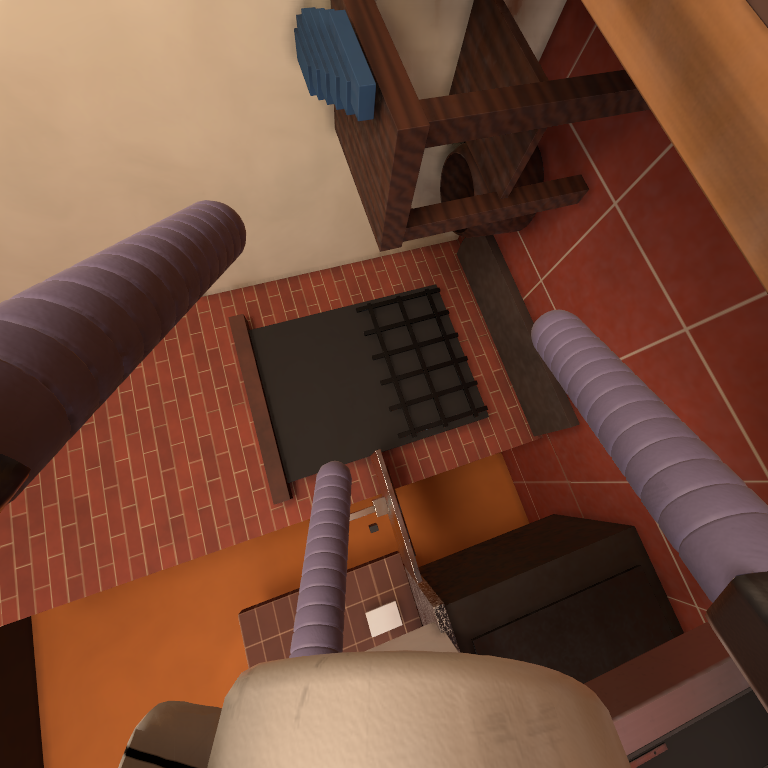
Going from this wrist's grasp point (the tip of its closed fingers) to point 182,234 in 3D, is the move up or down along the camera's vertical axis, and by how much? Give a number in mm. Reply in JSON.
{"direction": "up", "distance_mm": 22}

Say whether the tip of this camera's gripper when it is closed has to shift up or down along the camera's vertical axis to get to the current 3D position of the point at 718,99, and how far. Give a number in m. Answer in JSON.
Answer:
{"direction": "up", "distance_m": 0.171}

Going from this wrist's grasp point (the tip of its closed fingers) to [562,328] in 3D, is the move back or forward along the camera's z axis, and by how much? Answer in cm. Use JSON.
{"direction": "back", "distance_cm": 2.6}

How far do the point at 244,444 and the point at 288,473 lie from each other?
11.34 inches

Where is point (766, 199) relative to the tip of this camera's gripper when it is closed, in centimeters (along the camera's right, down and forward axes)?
(23.8, -10.3, 7.8)

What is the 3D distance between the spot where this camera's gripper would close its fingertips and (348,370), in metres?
1.828

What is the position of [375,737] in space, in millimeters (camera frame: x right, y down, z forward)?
(-1, 30, 31)

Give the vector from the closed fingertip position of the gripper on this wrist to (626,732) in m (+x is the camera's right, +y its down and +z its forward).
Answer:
(0.471, 0.681, 0.547)

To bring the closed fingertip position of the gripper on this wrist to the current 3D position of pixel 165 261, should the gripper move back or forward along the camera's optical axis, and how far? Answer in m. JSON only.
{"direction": "back", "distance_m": 0.074}

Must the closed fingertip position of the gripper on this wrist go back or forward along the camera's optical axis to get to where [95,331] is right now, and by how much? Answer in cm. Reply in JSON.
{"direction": "back", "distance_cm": 9.2}

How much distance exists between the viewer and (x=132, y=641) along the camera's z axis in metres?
2.072

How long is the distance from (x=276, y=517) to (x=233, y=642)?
3.293ft

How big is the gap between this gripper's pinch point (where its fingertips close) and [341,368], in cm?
183.2

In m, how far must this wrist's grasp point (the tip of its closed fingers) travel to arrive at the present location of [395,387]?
1.791

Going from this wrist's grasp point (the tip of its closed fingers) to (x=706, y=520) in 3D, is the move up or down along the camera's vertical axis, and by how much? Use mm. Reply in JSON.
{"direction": "down", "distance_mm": 35}

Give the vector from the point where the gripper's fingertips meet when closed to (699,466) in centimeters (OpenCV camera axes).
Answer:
(6.5, 2.6, -7.2)

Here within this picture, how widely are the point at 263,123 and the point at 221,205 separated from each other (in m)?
1.476

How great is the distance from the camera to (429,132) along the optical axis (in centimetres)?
84.9

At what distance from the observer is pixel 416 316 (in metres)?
2.087

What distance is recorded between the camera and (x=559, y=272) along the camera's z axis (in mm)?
1550
